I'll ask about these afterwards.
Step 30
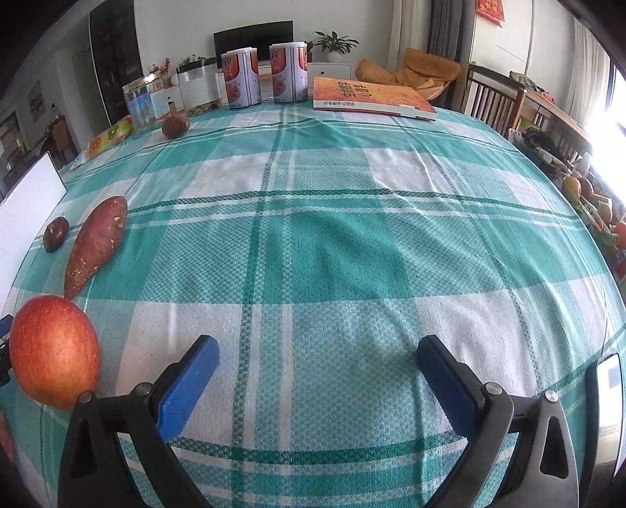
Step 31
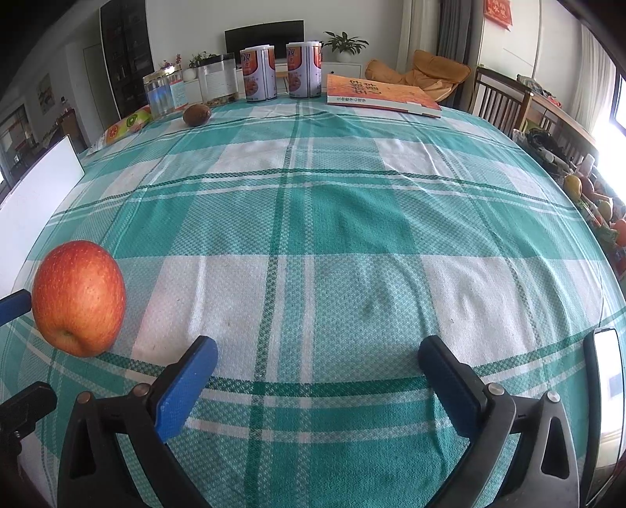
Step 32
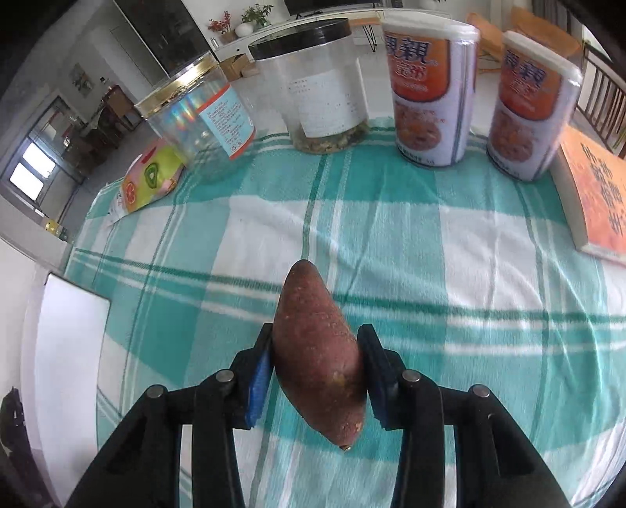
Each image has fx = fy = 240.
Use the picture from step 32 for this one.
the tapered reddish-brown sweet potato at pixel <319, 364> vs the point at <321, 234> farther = The point at <321, 234>.
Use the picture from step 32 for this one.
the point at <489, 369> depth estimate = 10.4 cm.
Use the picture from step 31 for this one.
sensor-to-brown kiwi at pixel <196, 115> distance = 28.8 cm.
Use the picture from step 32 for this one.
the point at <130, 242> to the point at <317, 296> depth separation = 13.6 cm.
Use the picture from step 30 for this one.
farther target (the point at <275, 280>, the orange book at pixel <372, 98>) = The orange book at pixel <372, 98>.
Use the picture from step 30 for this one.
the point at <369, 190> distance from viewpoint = 18.2 cm.
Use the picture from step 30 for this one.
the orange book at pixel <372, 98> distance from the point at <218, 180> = 28.4 cm.
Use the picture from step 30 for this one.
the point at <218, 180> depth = 19.6 cm.
